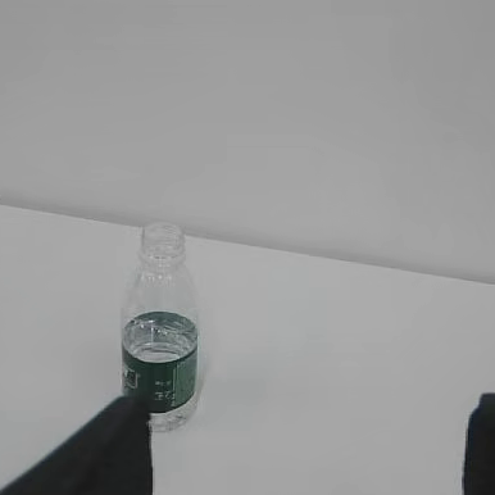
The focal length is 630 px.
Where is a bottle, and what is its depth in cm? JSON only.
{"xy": [159, 314], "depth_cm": 45.7}
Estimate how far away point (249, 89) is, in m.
0.67
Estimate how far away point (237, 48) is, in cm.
64.9
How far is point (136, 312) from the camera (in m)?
0.46
